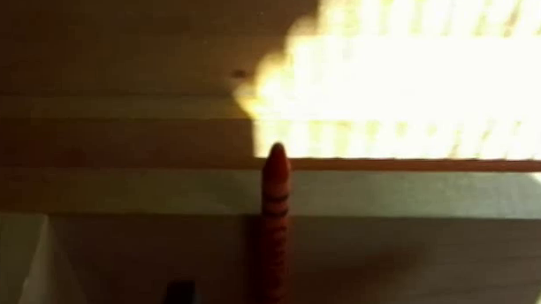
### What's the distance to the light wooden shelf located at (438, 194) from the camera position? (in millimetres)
The camera is 186 millimetres from the light wooden shelf located at (438, 194).

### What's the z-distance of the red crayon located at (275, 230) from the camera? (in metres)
Depth: 0.183 metres.

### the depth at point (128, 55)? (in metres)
Point (128, 55) sits about 0.349 metres away.

